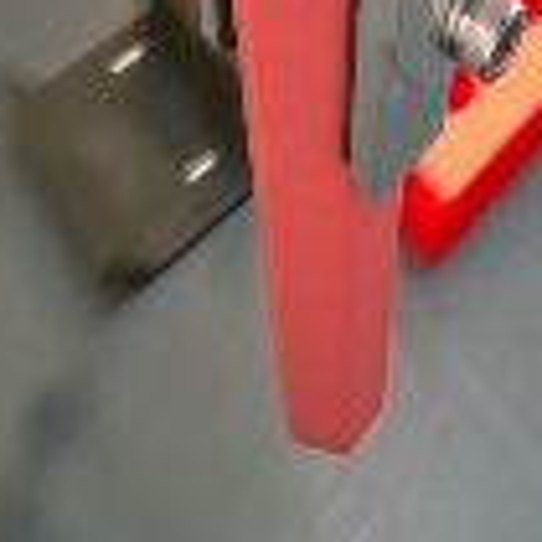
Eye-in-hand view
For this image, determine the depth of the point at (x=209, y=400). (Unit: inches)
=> It's 16.0 inches away.
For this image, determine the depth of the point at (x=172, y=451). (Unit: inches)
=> It's 15.5 inches away.
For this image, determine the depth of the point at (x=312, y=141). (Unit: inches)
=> It's 5.5 inches away.
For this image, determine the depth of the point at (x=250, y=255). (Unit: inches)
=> It's 17.2 inches away.
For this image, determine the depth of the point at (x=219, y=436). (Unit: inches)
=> It's 15.7 inches away.
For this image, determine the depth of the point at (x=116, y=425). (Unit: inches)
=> It's 15.7 inches away.
